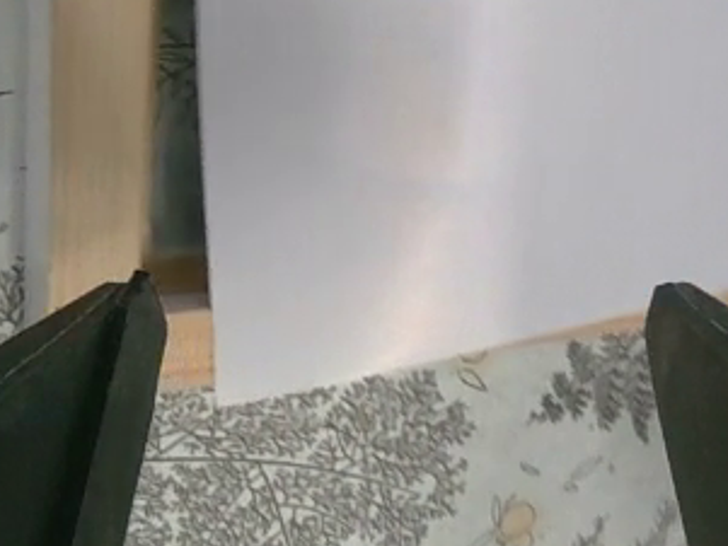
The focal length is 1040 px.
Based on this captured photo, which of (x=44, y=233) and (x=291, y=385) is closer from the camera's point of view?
(x=44, y=233)

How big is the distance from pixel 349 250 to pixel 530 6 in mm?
60

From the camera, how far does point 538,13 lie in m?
0.20

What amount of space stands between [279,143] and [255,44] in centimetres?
1.8

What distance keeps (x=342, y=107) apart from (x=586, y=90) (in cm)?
5.6

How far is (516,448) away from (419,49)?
10.6cm

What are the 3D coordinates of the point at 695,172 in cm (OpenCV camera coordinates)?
(7.5, -2.3, 23.1)

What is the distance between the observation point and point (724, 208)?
23.6cm

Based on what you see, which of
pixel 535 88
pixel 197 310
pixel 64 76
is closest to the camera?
pixel 64 76

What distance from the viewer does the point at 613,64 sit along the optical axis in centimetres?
21.2

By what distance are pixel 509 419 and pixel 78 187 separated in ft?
0.41

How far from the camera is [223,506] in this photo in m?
0.22

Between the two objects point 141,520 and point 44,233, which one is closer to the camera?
point 44,233

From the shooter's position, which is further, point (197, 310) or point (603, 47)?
point (603, 47)

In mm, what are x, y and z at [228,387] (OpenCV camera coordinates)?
(-23, 19, 185)

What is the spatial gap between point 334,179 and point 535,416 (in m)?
0.09

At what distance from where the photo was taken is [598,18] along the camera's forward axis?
0.21 meters

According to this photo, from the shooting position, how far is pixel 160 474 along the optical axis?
21.1 centimetres

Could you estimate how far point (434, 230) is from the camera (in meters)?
0.20

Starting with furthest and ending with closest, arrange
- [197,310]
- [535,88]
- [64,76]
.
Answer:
[535,88] → [197,310] → [64,76]

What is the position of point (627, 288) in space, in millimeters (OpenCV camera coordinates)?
(58, 3, 227)

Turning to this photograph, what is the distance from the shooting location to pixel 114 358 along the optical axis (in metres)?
0.13

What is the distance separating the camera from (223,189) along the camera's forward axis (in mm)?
176
